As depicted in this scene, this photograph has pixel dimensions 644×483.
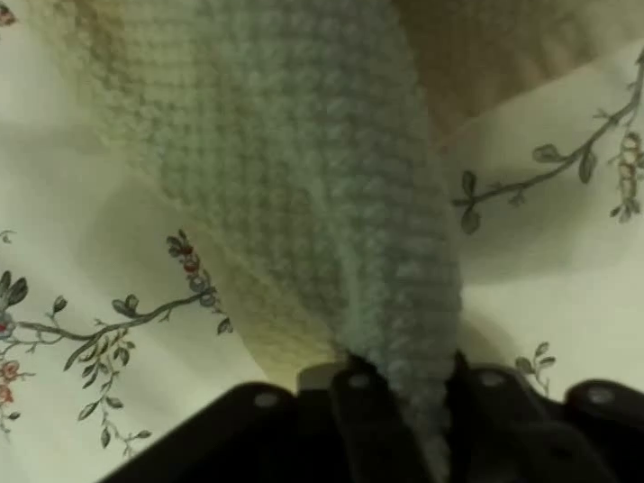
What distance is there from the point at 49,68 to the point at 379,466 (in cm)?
15.0

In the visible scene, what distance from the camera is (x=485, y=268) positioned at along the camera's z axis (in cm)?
19.9

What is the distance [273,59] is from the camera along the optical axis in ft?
0.44

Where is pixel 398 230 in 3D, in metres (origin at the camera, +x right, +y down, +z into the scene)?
(0.015, -0.002, 0.134)

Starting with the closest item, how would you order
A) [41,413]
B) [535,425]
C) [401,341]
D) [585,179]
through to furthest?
[535,425] → [401,341] → [585,179] → [41,413]

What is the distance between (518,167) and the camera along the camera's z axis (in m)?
0.19

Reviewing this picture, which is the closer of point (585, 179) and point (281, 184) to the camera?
point (281, 184)

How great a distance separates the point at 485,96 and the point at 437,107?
1.3cm

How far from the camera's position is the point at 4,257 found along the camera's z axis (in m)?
0.20

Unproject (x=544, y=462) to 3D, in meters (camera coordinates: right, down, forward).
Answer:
(0.032, 0.032, 0.097)

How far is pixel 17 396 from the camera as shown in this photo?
217mm

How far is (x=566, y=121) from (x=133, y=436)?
169mm

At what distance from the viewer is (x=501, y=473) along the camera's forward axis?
0.353ft

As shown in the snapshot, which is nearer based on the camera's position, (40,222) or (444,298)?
(444,298)

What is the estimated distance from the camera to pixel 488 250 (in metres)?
0.20

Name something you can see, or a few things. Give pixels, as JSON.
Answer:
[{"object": "towel", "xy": [269, 123]}]

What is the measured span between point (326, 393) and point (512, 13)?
4.38 inches

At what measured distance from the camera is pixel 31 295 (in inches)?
8.15
